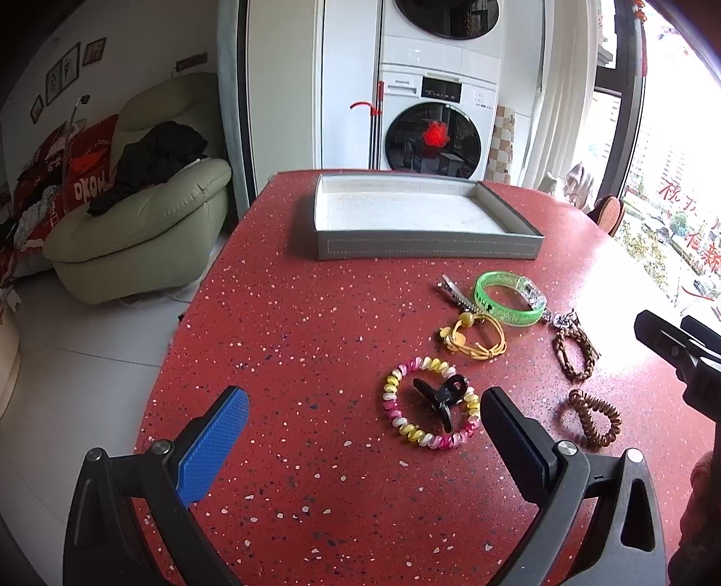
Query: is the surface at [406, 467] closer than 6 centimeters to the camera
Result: no
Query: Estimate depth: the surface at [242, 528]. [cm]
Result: roughly 11.2 centimeters
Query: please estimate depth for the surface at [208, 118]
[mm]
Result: roughly 976 millimeters
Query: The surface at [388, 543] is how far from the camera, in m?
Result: roughly 0.111 meters
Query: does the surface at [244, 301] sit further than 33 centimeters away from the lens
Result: no
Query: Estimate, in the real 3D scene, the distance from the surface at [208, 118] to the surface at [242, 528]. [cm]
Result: roughly 153.8 centimeters
